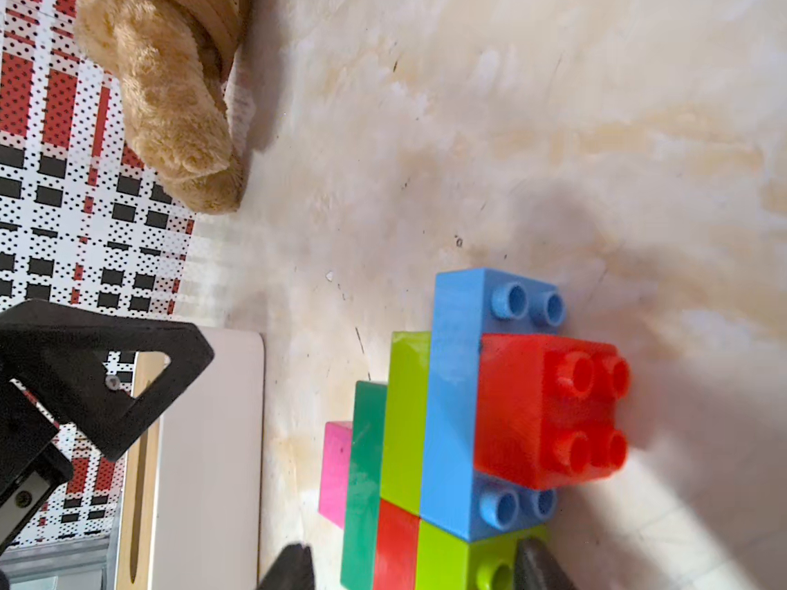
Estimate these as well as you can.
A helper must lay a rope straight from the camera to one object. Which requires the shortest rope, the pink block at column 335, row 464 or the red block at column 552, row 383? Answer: the red block
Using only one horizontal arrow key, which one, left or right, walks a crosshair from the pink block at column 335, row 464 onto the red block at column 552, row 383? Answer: right
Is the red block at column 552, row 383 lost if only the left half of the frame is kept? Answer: yes
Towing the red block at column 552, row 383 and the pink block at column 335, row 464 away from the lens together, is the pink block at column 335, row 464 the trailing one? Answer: no
